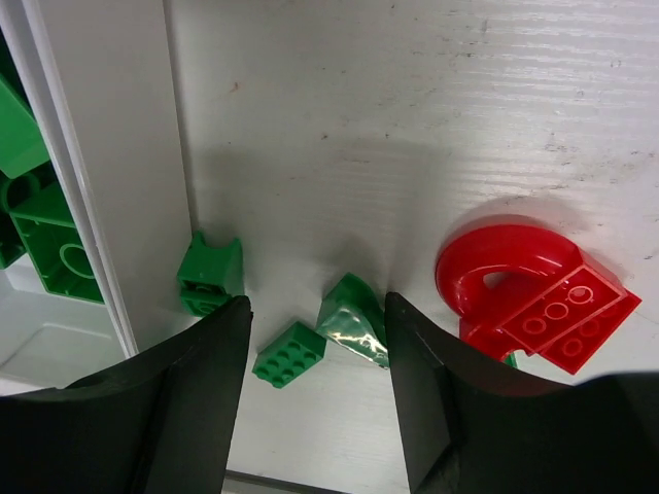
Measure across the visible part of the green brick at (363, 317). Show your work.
True size ≈ 2.1 cm
Edge pixels: (348, 348), (375, 296)
Apparent size = √((375 − 348)² + (348 − 296)²) = 59 px
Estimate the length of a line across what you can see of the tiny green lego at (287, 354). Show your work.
True size ≈ 1.8 cm
Edge pixels: (276, 340), (303, 373)
Apparent size = √((303 − 276)² + (373 − 340)²) = 43 px
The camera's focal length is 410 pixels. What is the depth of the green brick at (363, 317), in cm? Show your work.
Depth = focal length × true size / apparent size = 410 × 2.1 / 59 = 14.6 cm
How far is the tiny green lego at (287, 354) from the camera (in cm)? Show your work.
Depth = focal length × true size / apparent size = 410 × 1.8 / 43 = 17.2 cm
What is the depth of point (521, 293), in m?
0.123
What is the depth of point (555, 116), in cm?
10.4
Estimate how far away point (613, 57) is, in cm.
9.4
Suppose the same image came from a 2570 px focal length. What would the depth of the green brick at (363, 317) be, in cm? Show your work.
Depth = focal length × true size / apparent size = 2570 × 2.1 / 59 = 91.5 cm
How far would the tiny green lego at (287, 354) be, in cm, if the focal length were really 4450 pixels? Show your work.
Depth = focal length × true size / apparent size = 4450 × 1.8 / 43 = 186.3 cm
